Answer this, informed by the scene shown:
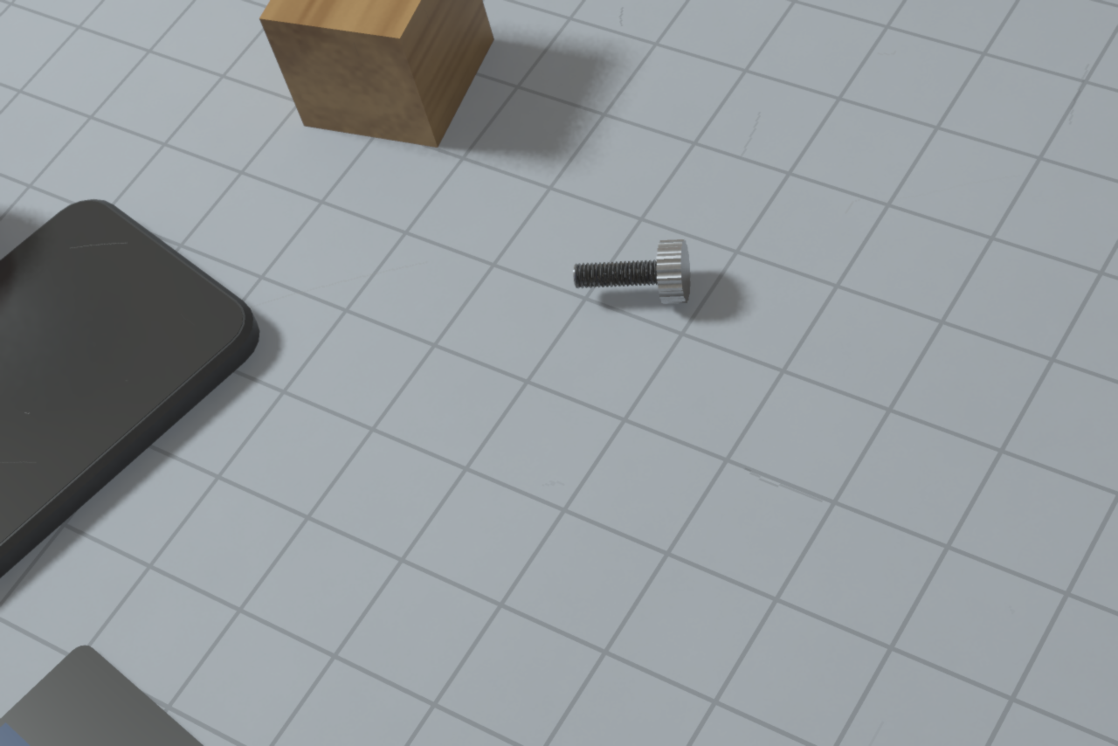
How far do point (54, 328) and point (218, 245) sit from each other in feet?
0.15

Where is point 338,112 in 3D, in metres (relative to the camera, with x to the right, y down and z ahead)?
(-0.055, -0.065, 0.524)

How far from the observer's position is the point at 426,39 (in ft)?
1.65

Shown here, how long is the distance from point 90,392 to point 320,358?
53mm

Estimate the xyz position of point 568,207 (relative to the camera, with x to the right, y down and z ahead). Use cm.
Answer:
(0.2, -4.0, 50.1)

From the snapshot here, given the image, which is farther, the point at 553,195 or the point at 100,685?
the point at 553,195

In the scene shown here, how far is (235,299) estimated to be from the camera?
49.3 centimetres

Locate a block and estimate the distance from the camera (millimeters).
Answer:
(379, 63), 501 millimeters

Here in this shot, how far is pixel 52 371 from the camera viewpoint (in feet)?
1.61

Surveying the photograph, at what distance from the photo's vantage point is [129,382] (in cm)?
48.3

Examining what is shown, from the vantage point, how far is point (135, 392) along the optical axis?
18.94 inches

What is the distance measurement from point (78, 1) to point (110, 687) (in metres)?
0.22

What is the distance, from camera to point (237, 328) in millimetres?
487

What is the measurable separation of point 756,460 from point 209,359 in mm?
130

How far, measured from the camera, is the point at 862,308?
0.47 m

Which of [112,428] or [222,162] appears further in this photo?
[222,162]

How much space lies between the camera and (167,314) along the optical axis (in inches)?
19.43

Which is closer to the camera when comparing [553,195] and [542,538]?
[542,538]
